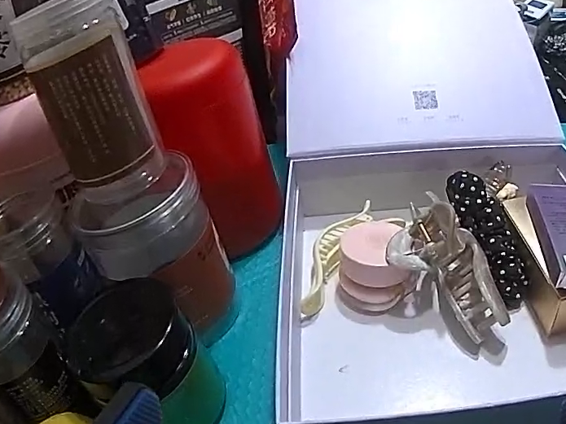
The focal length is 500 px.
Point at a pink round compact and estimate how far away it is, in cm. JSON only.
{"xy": [370, 261], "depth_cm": 31.0}
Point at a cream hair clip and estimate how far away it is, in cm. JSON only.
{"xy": [326, 257], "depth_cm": 34.9}
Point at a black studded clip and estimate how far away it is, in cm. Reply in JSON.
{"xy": [489, 233], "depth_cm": 32.7}
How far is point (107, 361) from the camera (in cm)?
22.0
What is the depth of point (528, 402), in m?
0.211
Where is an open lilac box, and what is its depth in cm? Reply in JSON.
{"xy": [489, 416], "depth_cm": 21.5}
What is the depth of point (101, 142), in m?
0.236
